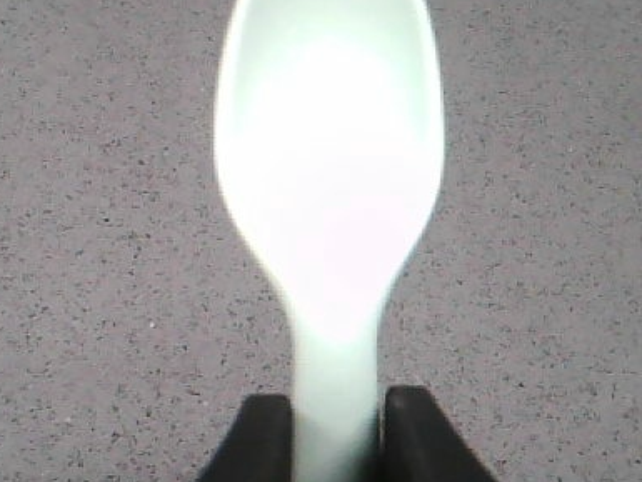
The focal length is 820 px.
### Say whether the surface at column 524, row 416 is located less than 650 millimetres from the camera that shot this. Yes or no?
Yes.

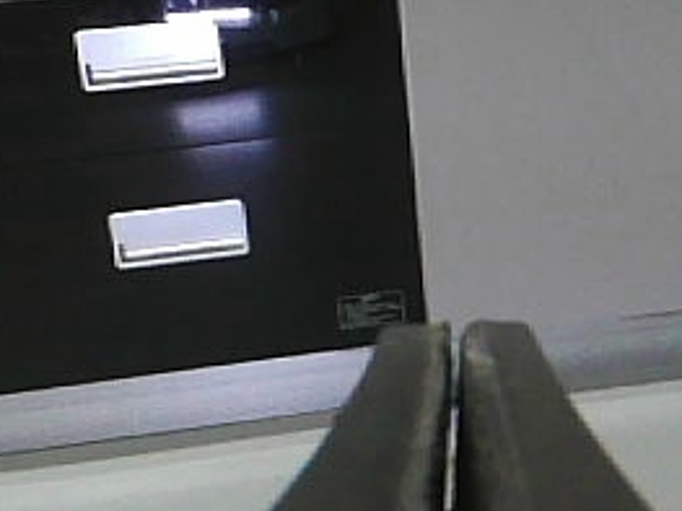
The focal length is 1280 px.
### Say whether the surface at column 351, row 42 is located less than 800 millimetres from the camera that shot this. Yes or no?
No.

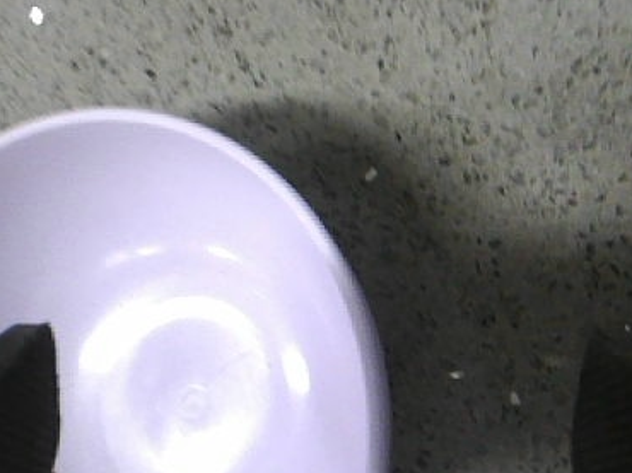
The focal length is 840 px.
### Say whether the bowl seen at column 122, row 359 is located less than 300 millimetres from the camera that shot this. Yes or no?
Yes.

